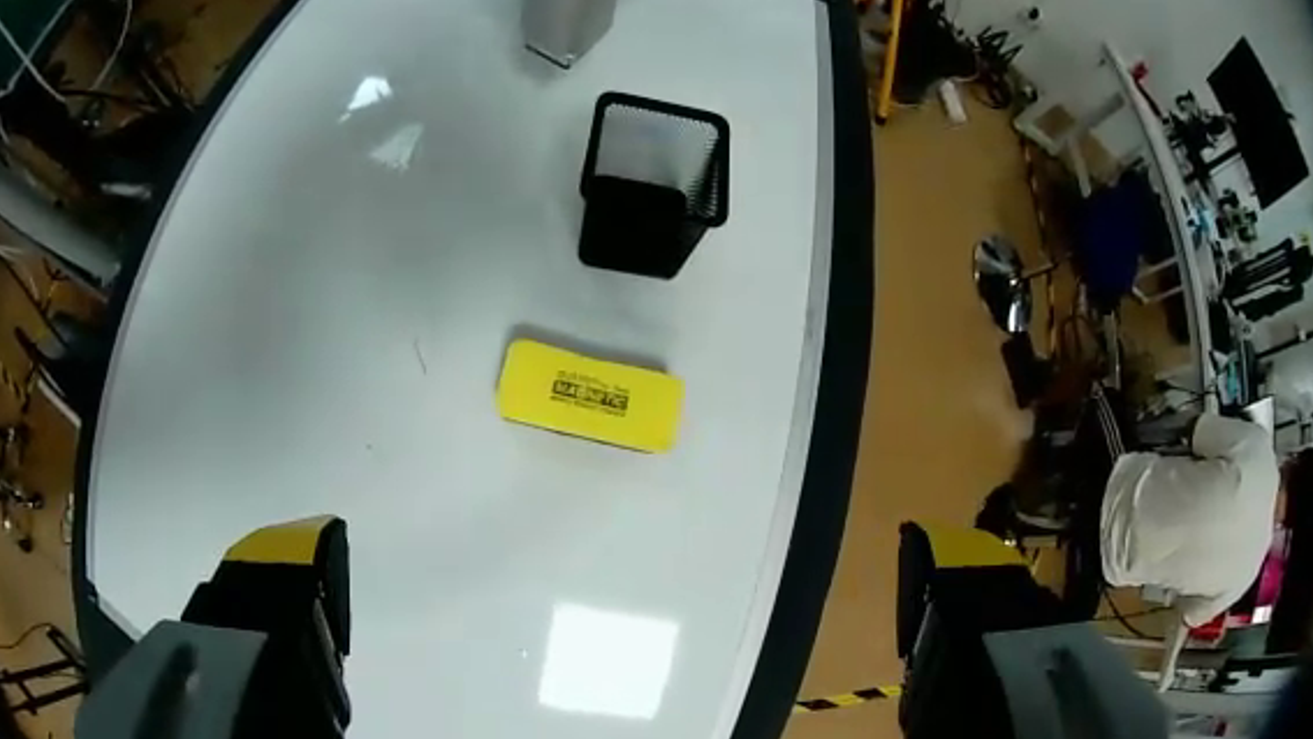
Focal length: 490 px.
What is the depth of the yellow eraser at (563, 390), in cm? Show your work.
Real size ~ 11.0 cm
Opposite edges: (500, 375), (678, 419)
Size in pixels = sqrt((678 - 500)**2 + (419 - 375)**2) = 183 px
Depth = focal length * real size / size in pixels = 490 * 11.0 / 183 = 29.5 cm
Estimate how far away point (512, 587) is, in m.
0.274
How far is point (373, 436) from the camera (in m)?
0.286
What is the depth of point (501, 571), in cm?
27.6
